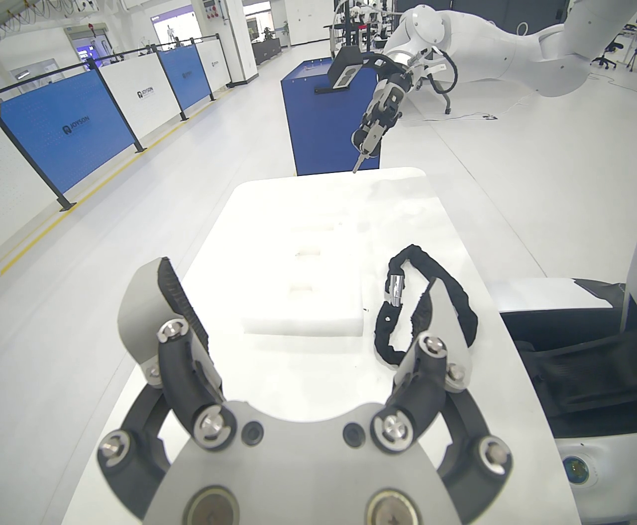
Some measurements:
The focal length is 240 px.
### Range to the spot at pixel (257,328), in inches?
15.6 in

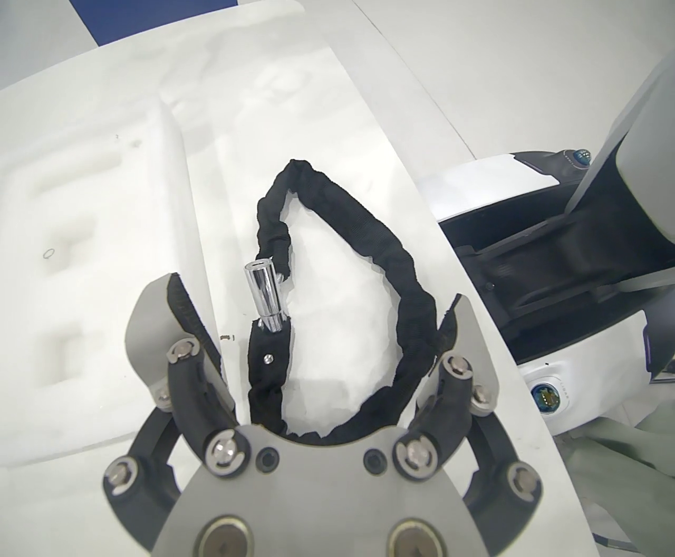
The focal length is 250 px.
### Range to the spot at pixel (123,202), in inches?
8.5 in

